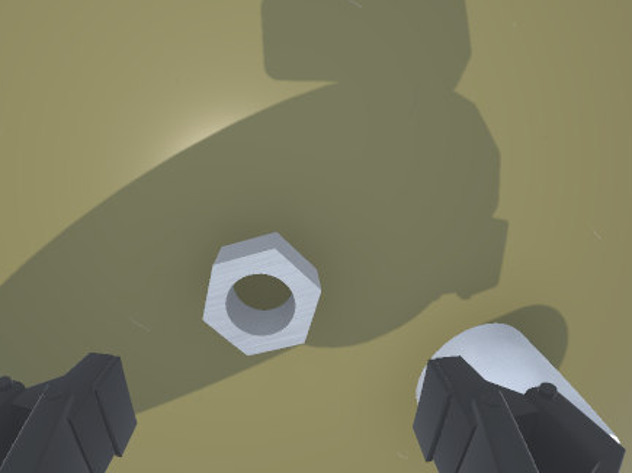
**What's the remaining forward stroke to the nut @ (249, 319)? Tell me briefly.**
The approach-axis offset between the TCP and the nut @ (249, 319) is 2.2 inches.

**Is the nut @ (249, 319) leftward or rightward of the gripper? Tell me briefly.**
To line up with the nut @ (249, 319), the gripper must shift left.

